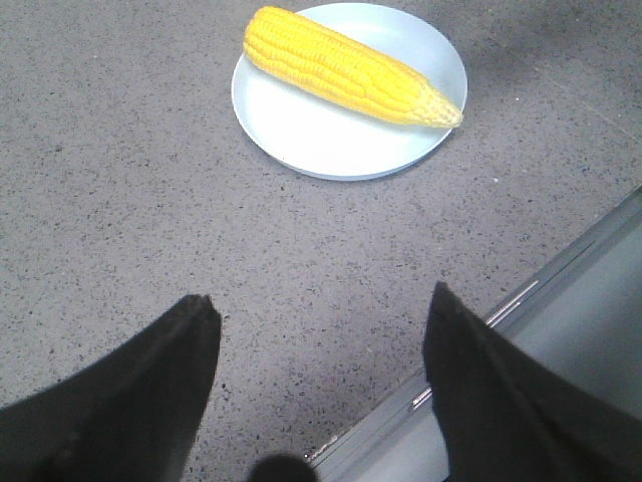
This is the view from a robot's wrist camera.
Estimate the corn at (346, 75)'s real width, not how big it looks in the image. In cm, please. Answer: Close to 4.8cm.
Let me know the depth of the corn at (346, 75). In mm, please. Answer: It's about 357mm away.
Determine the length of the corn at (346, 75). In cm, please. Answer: I'd say 17.8cm.
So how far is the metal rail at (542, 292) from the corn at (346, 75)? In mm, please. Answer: approx 198mm
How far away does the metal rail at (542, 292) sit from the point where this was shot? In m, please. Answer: Looks like 0.313m.
